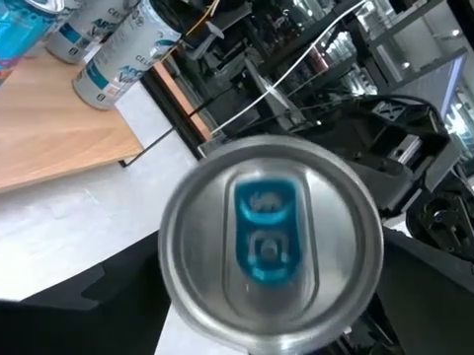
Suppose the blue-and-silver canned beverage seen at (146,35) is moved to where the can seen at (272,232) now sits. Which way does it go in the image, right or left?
right

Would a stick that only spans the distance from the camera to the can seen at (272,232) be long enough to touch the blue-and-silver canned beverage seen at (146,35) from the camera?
no

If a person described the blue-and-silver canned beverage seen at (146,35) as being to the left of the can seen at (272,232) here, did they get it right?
yes

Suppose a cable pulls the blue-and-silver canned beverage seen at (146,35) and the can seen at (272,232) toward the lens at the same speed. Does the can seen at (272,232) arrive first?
yes

